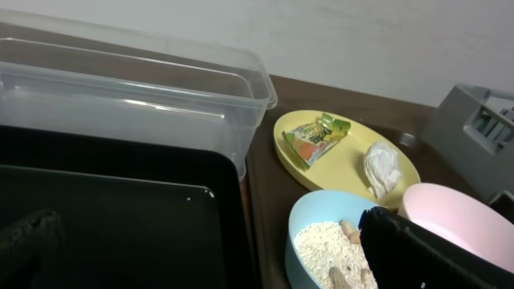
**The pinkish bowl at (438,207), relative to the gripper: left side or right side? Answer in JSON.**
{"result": "right"}

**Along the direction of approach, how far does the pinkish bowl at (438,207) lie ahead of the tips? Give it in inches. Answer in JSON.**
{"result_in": 7.0}

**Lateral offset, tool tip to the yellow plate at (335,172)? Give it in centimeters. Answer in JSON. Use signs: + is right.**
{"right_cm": 15.3}

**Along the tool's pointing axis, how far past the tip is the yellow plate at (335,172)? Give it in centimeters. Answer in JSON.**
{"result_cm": 24.6}

